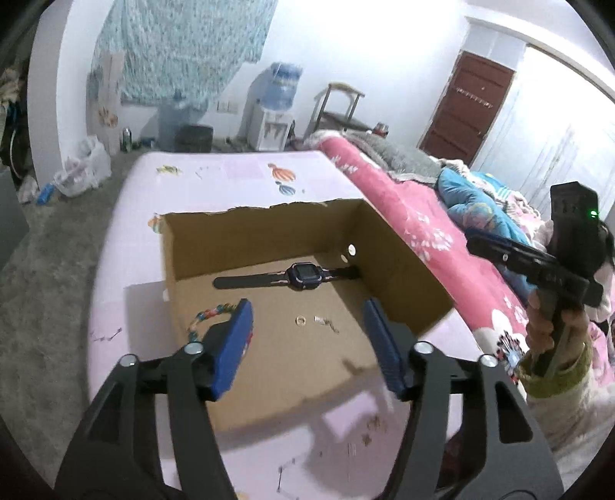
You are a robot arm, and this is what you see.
Operator: From the camera's point of view, which is nearer: the pink blanket at (415, 215) or the tiny metal charm at (325, 322)?
Robot: tiny metal charm
Operator: Quick one: depth of the pale pink table at (238, 169), in cm? Round it.
Robot: 55
Operator: The pale pink table at (238, 169) is how far from the dark smartwatch at (303, 274), in cm? Round it.
Robot: 35
Operator: In this picture, how far from the camera is point (291, 83), in cm? Round it.
Robot: 145
Operator: how far between the tiny metal charm at (325, 322) and the open cardboard box at (268, 307)
Measure in cm. Round it.
Robot: 8
Operator: Report the point-to-point distance between point (400, 96) and the pink blanket at (415, 215). Measure in cm. Round it.
Robot: 232
Operator: Give me the range from the camera to the dark smartwatch at (303, 274). Measure in cm. Round it.
Robot: 34
